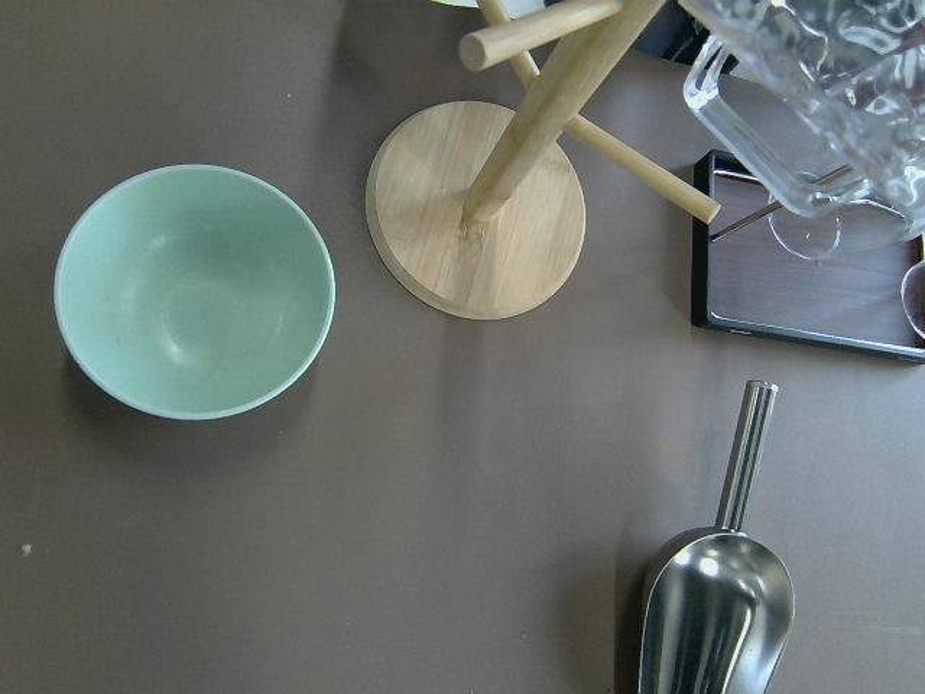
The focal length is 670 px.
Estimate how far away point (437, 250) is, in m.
0.426
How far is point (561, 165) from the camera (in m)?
0.460
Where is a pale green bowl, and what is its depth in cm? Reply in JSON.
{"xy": [192, 288], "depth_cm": 38.3}
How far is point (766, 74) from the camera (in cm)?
19.3
